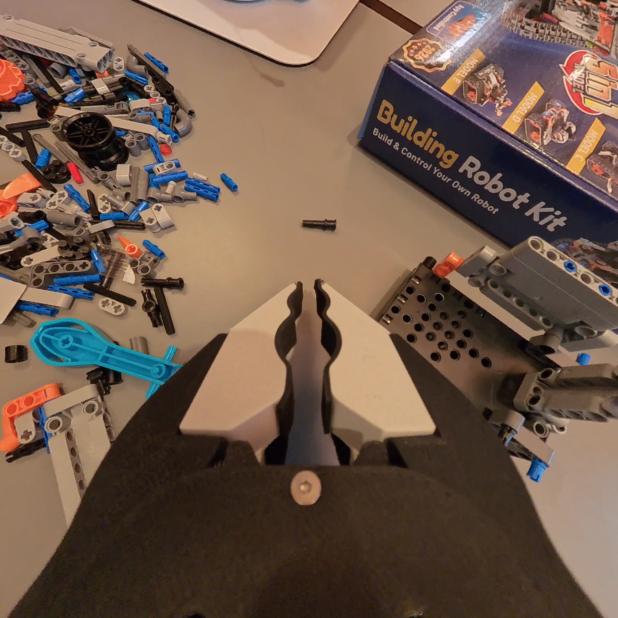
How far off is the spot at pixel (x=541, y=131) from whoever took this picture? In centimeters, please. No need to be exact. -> 15 centimeters.
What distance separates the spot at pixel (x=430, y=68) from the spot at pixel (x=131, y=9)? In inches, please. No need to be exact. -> 11 inches.
